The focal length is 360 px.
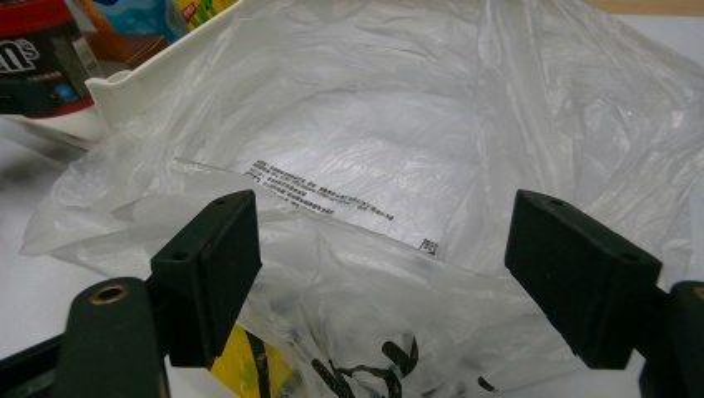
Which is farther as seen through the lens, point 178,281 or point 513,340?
point 513,340

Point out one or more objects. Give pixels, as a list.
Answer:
- clear plastic bag (399, 150)

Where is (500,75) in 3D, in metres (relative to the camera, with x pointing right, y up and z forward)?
(0.071, 0.059, 0.171)

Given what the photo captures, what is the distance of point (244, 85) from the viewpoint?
11.29 inches

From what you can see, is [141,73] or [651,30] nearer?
[141,73]

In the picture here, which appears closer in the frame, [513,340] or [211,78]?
[513,340]

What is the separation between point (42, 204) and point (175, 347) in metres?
0.206

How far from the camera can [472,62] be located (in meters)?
0.249

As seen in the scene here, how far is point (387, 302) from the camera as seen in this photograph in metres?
0.133

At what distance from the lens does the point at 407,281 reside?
0.404 ft

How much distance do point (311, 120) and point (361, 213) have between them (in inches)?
4.56

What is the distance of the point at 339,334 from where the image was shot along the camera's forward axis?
0.463 feet

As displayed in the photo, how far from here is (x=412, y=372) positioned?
0.459 ft

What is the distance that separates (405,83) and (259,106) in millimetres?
127

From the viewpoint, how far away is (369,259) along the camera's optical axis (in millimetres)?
127

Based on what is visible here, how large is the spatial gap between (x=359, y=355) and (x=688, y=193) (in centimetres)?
13.1

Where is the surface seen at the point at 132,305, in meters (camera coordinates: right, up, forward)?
(-0.037, -0.018, 0.060)

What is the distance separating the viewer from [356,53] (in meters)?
0.303
